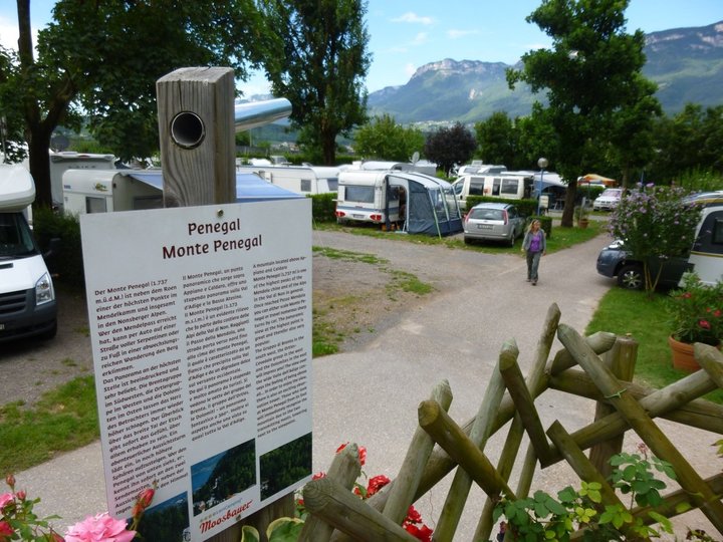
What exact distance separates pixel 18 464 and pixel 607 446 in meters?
4.67

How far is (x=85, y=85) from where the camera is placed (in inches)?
332

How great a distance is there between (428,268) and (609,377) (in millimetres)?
12094

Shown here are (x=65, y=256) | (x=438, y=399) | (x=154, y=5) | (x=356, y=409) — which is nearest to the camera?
(x=438, y=399)

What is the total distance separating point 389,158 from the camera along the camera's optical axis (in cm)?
4994

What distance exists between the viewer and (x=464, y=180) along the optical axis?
30.2 metres

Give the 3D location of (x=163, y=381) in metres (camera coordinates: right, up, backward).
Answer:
(-0.55, -0.31, -1.40)

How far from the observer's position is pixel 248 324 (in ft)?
5.20

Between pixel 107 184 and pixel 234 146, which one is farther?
pixel 107 184

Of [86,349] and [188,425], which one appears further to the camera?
[86,349]

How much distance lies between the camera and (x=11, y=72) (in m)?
9.69

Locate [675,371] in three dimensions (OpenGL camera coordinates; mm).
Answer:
(4406, -1417, -7059)

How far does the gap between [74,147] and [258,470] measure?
53917mm

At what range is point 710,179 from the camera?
1288cm

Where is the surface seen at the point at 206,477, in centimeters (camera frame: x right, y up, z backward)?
(-49, -65, -158)

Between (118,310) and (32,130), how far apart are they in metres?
11.9

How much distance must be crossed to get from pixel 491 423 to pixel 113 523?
146cm

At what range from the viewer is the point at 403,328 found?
8836mm

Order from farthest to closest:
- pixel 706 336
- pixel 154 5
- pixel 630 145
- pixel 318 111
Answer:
pixel 318 111, pixel 630 145, pixel 154 5, pixel 706 336

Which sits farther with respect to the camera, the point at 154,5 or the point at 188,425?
the point at 154,5

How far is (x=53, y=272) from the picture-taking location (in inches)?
422

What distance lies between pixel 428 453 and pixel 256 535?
66 cm

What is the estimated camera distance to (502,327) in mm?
9094
